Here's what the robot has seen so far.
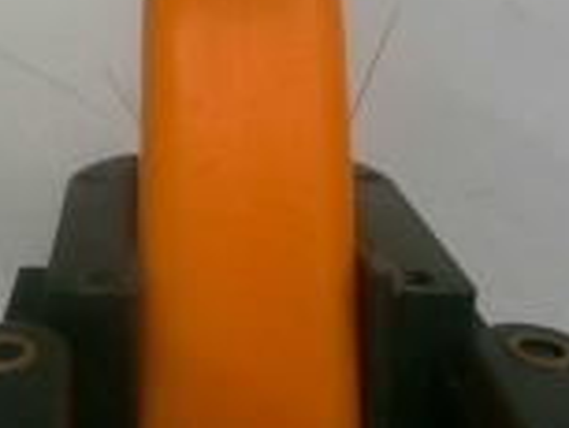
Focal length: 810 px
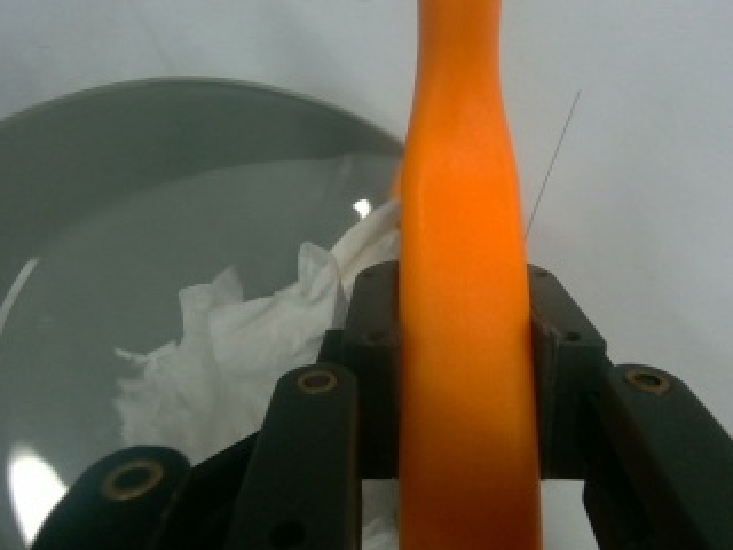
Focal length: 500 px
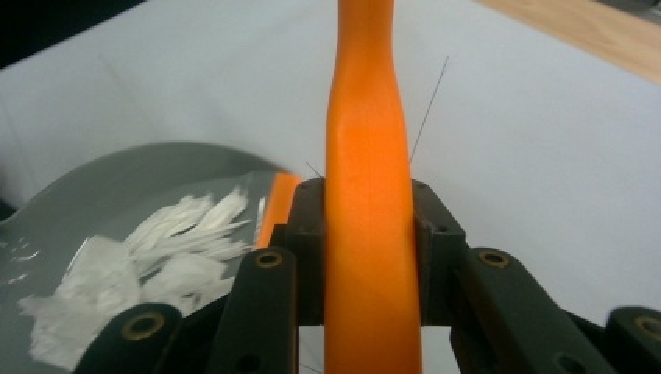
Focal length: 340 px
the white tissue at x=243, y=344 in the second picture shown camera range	16 cm
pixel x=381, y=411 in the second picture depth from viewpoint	8 cm
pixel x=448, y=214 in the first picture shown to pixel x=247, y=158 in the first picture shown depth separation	11 cm
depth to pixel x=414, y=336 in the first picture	8 cm
